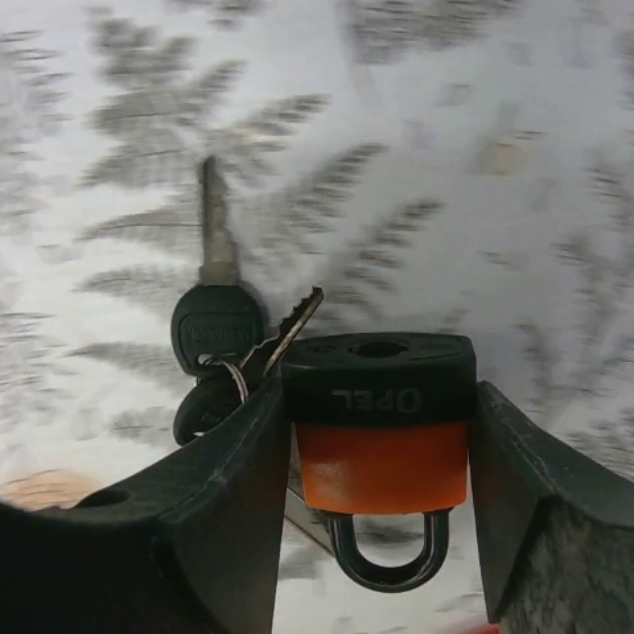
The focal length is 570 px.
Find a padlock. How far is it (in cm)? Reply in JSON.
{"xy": [377, 386], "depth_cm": 12.8}
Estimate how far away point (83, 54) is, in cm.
13.0
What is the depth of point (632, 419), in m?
0.162
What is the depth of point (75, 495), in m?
0.159
